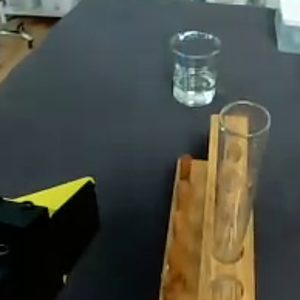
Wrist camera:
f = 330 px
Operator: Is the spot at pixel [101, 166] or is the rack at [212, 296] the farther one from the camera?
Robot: The spot at pixel [101, 166].
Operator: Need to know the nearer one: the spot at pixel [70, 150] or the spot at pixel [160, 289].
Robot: The spot at pixel [160, 289].
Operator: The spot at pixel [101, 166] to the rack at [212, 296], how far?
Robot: 221 millimeters.
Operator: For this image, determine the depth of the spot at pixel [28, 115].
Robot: 443 millimeters.
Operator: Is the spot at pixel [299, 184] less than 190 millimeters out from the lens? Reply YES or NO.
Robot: NO.
